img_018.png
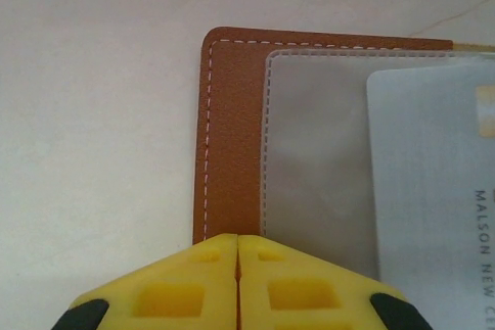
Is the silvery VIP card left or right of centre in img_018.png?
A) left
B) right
B
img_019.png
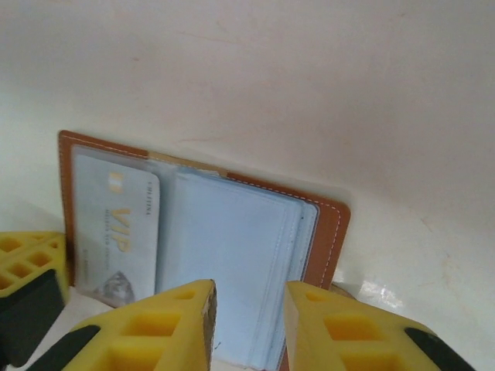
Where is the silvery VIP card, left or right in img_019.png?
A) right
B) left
B
